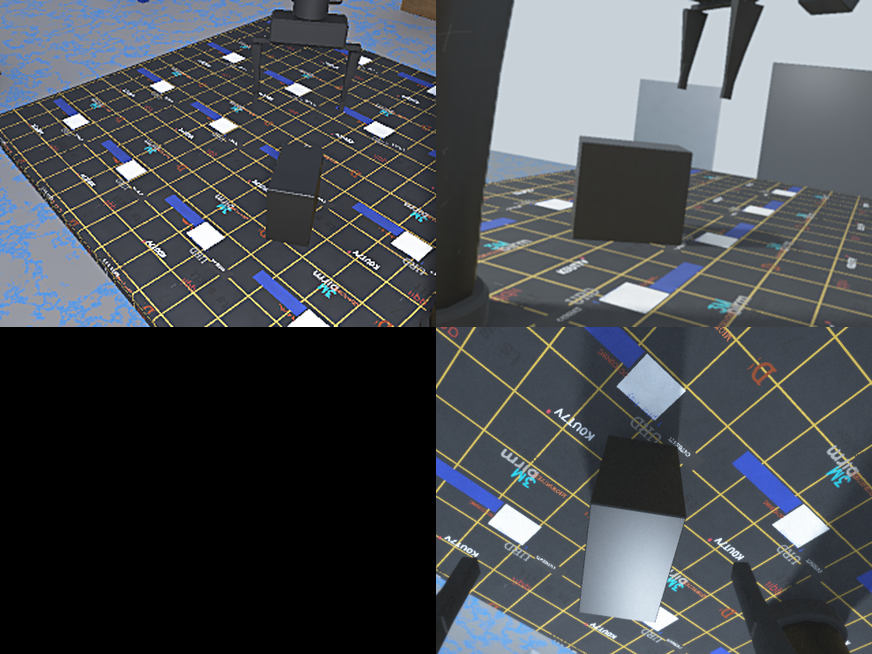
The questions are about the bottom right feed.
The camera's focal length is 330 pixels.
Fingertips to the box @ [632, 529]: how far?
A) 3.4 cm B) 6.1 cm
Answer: B)
